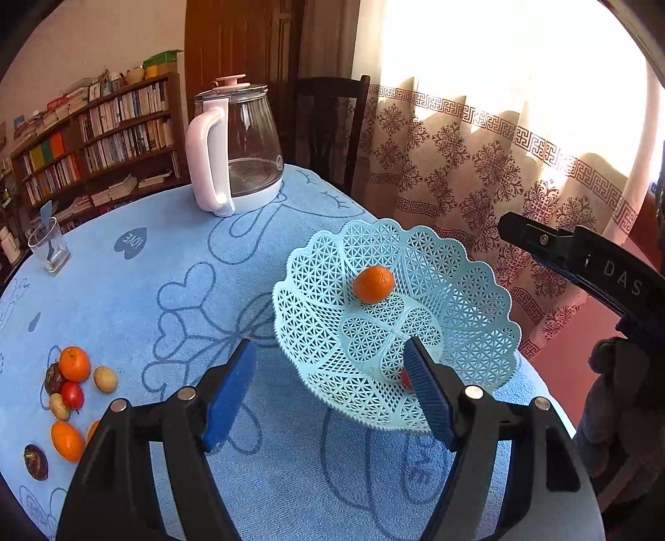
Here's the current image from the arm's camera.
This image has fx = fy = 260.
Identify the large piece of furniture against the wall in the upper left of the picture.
It is a wooden bookcase filled with books.

Find the depth of the pale-blue lattice plastic basket near (478, 291). Report lengths in inches.
9.1 inches

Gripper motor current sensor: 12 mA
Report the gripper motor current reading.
12 mA

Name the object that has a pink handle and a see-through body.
It is an electric glass kettle.

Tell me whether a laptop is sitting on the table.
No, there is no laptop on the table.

Need depth of the round orange mandarin near (373, 284) from the camera. Report lengths in inches.
9.3 inches

